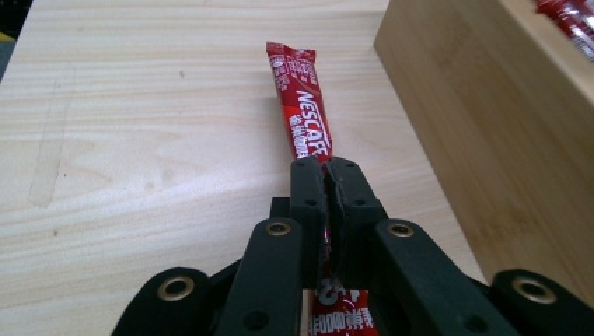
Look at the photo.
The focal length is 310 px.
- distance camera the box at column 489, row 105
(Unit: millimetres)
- 120mm from the camera.
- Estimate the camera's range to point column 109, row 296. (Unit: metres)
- Estimated at 0.114m.
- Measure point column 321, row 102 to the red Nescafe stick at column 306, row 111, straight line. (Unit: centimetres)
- Close to 1.3cm.
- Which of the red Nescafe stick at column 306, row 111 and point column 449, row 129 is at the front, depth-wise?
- The red Nescafe stick at column 306, row 111 is the nearer one.
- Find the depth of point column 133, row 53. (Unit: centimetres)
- Roughly 17.9cm from the viewpoint.
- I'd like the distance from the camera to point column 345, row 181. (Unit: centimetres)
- I'd say 8.9cm.
